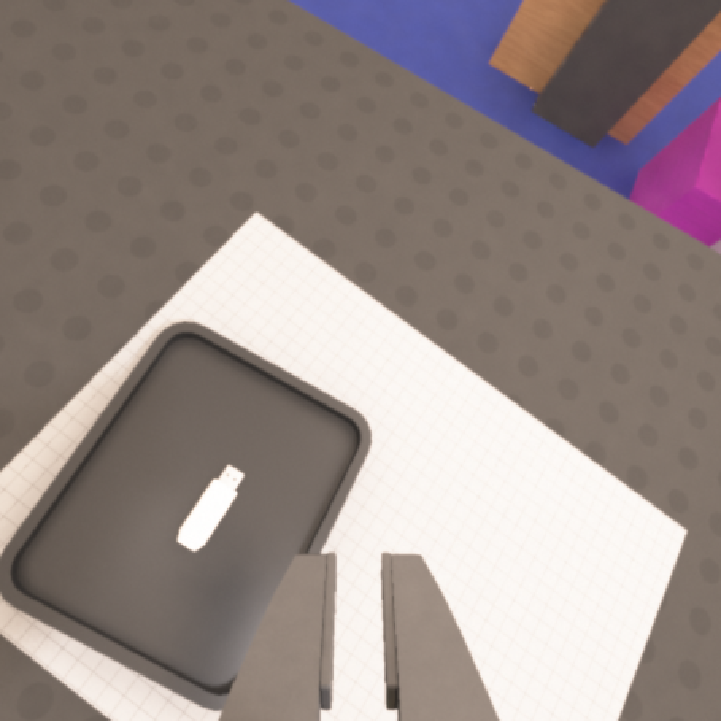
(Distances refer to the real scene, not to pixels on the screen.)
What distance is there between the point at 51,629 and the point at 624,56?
1799 mm

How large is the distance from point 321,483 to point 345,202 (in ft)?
0.747

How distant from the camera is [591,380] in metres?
0.474

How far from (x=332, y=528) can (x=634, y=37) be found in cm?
165.1

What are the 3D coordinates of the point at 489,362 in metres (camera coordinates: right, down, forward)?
(0.102, 0.001, 0.458)

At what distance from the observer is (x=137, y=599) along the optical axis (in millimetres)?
351

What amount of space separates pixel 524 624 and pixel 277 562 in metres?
0.174

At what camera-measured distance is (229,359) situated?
16.03 inches

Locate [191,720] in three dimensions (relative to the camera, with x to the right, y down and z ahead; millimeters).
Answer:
(-97, 205, 343)

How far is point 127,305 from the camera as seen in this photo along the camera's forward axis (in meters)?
0.406

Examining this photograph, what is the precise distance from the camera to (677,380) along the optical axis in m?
0.494

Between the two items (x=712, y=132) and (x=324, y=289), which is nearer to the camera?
(x=324, y=289)

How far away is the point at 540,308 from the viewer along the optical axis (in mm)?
485

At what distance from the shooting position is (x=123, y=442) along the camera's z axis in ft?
1.231

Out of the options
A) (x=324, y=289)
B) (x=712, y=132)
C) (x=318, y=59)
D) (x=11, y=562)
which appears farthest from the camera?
(x=712, y=132)

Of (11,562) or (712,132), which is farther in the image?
(712,132)

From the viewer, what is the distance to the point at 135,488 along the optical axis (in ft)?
1.210
